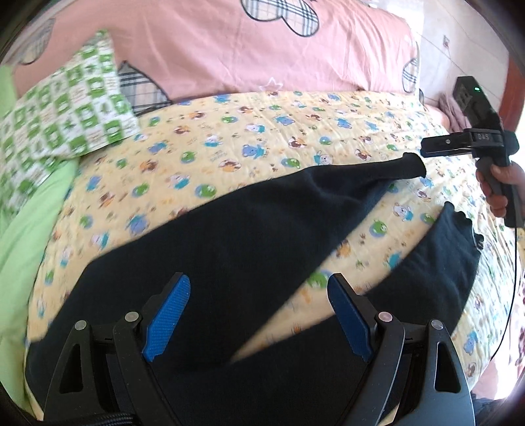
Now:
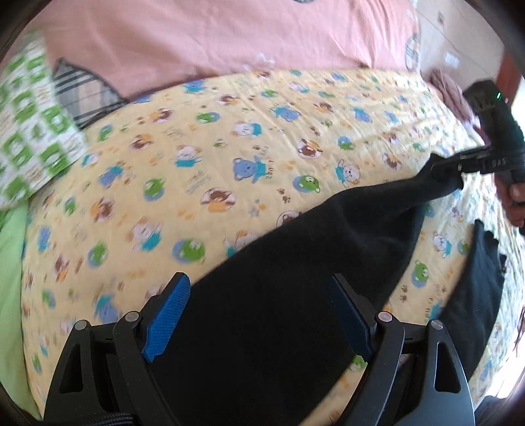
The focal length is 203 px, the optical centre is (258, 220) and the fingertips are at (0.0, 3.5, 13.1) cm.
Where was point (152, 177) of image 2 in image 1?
[187, 150]
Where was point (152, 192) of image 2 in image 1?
[187, 158]
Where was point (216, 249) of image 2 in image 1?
[223, 191]
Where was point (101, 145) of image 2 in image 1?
[150, 129]
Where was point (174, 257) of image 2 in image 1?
[195, 194]
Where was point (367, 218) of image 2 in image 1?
[330, 182]
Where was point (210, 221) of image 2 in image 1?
[222, 176]
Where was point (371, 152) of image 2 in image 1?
[345, 147]
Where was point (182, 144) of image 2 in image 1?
[210, 133]
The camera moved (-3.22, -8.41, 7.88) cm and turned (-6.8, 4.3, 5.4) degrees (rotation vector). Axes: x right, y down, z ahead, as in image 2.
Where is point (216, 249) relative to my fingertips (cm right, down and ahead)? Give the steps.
Same point in image 1: (223, 191)
Lens distortion: small
Without the rotation = (223, 191) rotated by (6.8, -4.3, -5.4) degrees = (202, 170)
Shift in y = 170 - 249 = -79 px
Pixels from centre = 170 - 220 = -50 px
Depth = (focal length * move down - pixels from centre * move ahead) / shift = (203 * (-8.41) - (-50) * 7.88) / (-79) = (-1707.23 - (-394)) / (-79) = -1313.23 / (-79) = 16.6 cm
Right of the camera = (x - centre x) * depth / focal length = (216 - 258) * 16.6 / 203 = -3.4 cm
Down from the camera = (y - centre y) * depth / focal length = (249 - 220) * 16.6 / 203 = 2.4 cm
Offset = (right, down, depth) - fingertips = (-3.4, 2.4, 16.6) - (0.0, 3.5, 13.1) = (-3.4, -1.1, 3.5) cm
Between the fingers? no
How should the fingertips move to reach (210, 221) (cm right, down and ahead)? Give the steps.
Same point in image 1: (222, 176)
Lens distortion: small
Without the rotation = (222, 176) rotated by (6.8, -4.3, -5.4) degrees = (199, 154)
Shift in y = 154 - 221 = -67 px
Pixels from centre = 154 - 220 = -66 px
Depth = (focal length * move down - pixels from centre * move ahead) / shift = (203 * (-8.41) - (-66) * 7.88) / (-67) = (-1707.23 - (-520.08)) / (-67) = -1187.15 / (-67) = 17.7 cm
Right of the camera = (x - centre x) * depth / focal length = (210 - 258) * 17.7 / 203 = -4.2 cm
Down from the camera = (y - centre y) * depth / focal length = (221 - 220) * 17.7 / 203 = 0.1 cm
Offset = (right, down, depth) - fingertips = (-4.2, 0.1, 17.7) - (0.0, 3.5, 13.1) = (-4.2, -3.4, 4.6) cm
Between the fingers? no
